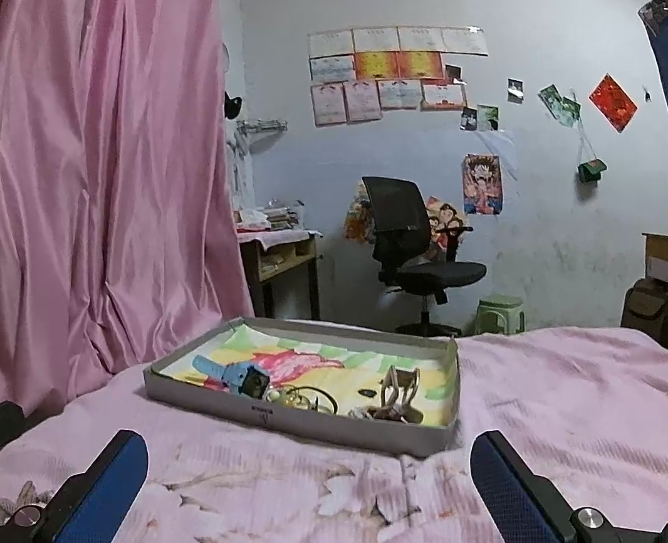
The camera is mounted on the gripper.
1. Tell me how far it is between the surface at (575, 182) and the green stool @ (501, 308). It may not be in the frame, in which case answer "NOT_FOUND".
I'd say 1.01 meters.
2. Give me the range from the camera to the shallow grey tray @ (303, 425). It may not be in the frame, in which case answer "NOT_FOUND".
I'd estimate 0.34 meters.
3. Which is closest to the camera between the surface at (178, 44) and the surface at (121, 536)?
Looks like the surface at (121, 536).
